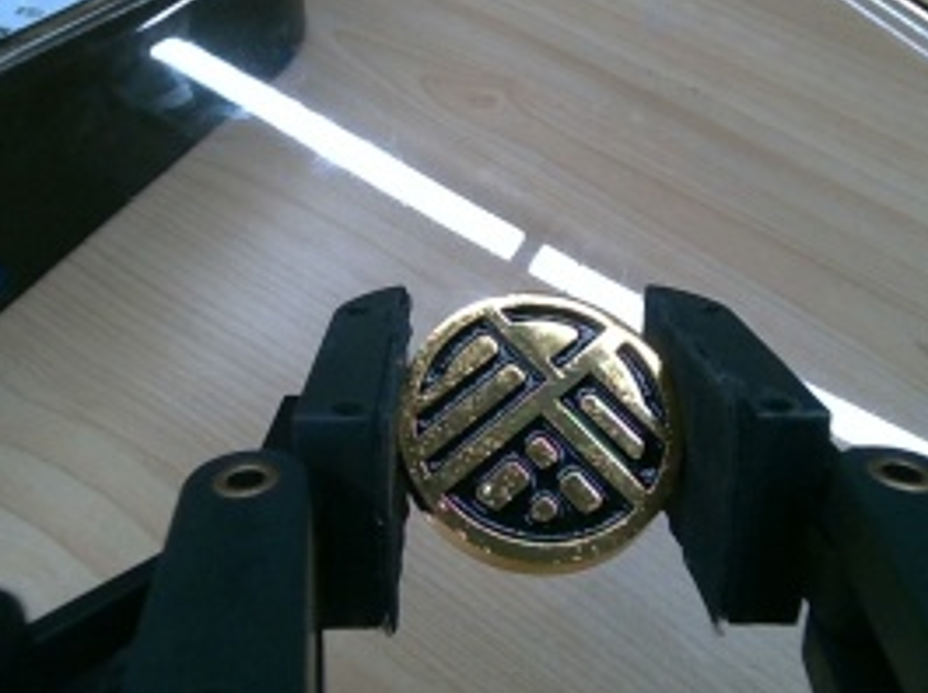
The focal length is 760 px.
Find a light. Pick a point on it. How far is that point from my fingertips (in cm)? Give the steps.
Where the fingertips would meet: at (520, 352), depth ≈ 11.2 cm
Light: at (334, 145), depth ≈ 25.1 cm
Ahead = object depth − fingertip depth = 25.1 − 11.2 = 13.9 cm
Right of the fingertips ≈ -5.0 cm
Down from the fingertips ≈ -5.8 cm
Straight-line distance = √(ahead² + right² + down²) = √(13.9² + (-5.0)² + (-5.8)²) = 15.9 cm
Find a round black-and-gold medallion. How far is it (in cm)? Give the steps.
Location: (537, 435)
Edges: (539, 295), (539, 572)
Size in pixels = 572 − 295 = 277 px
True size ≈ 3.2 cm
Depth = focal length × true size / size in pixels = 760 × 3.2 / 277 = 8.8 cm
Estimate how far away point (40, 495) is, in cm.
18.5
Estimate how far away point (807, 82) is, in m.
0.28
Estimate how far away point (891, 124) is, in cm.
27.2
